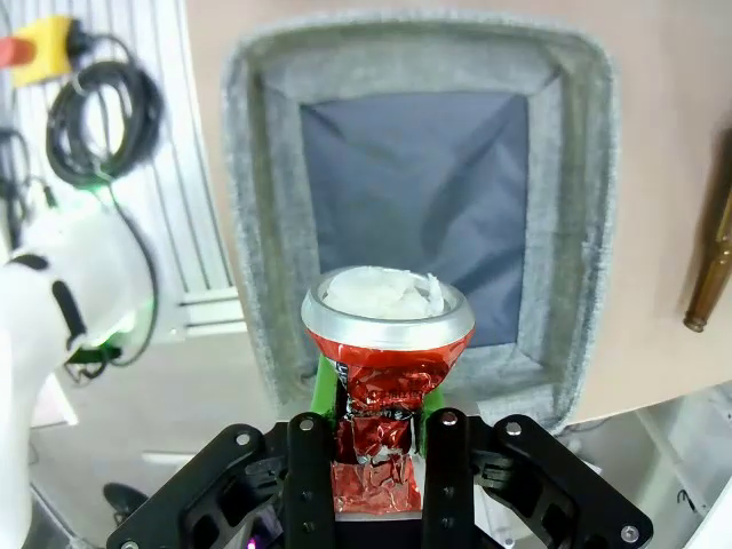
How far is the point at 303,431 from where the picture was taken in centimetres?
11.0

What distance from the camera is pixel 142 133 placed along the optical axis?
389mm

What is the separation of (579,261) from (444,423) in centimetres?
20.0

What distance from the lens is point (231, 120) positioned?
203 millimetres

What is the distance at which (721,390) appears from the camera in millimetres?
634

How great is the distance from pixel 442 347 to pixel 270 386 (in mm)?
186

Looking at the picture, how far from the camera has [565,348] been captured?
28.6 cm

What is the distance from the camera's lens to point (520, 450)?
98 millimetres

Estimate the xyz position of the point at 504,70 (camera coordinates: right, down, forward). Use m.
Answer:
(0.095, -0.146, 0.252)

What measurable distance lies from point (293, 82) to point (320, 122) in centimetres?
3.4

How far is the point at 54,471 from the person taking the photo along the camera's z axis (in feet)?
4.65

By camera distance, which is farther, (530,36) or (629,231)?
(629,231)

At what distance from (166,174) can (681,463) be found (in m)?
1.61

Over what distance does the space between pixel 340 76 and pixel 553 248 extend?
0.20m

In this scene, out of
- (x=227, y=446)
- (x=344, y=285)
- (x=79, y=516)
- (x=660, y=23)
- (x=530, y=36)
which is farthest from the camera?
(x=79, y=516)

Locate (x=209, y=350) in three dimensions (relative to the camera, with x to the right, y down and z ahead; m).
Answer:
(-0.434, 0.187, 1.090)

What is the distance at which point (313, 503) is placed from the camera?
0.285ft

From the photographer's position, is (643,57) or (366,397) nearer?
(366,397)

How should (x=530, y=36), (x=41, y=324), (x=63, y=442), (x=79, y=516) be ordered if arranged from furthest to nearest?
(x=79, y=516) → (x=63, y=442) → (x=41, y=324) → (x=530, y=36)

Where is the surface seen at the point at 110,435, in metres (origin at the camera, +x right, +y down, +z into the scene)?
(-0.924, 0.550, 1.238)

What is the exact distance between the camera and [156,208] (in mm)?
443

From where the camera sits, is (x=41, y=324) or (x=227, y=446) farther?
(x=41, y=324)

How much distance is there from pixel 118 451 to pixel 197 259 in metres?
1.26
